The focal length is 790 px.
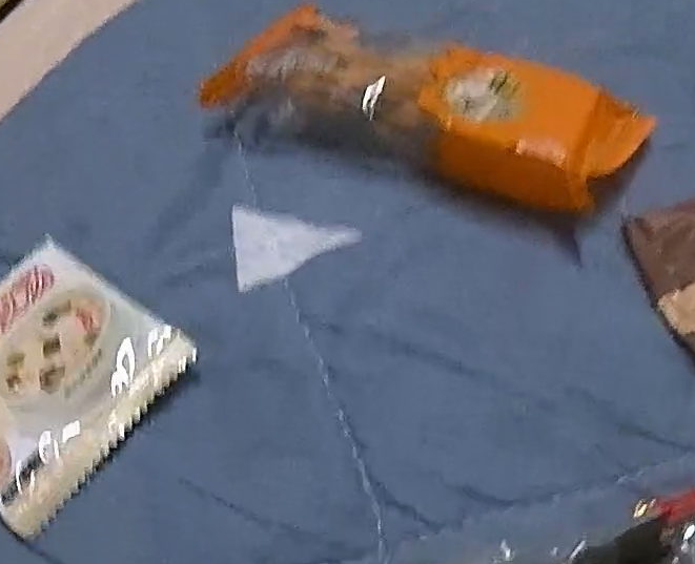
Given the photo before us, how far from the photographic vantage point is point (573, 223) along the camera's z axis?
0.771 feet

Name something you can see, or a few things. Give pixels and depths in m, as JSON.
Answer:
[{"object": "larger orange pack", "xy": [455, 110], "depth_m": 0.232}, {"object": "white sachet", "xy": [45, 389], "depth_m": 0.201}, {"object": "blue quilted mat", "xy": [497, 378], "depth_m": 0.205}]

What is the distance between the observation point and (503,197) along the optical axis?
24.1 centimetres

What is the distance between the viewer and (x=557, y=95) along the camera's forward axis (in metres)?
0.236

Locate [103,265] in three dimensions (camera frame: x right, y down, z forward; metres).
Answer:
(-0.076, -0.008, 0.239)

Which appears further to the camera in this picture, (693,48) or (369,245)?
(693,48)

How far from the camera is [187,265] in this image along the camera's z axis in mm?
238

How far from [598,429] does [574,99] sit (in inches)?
4.13

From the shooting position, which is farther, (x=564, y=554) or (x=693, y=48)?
(x=693, y=48)

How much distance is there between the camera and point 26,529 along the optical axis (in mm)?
181

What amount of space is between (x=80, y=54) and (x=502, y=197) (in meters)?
0.185

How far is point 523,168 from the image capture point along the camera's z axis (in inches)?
8.84

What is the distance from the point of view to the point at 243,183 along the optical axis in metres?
0.257

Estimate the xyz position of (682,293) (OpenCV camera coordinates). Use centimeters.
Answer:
(9.6, 0.1, 21.4)

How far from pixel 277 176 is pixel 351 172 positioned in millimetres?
24

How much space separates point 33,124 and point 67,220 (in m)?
0.058

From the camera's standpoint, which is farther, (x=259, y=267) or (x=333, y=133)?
(x=333, y=133)

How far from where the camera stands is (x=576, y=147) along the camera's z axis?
22.2cm
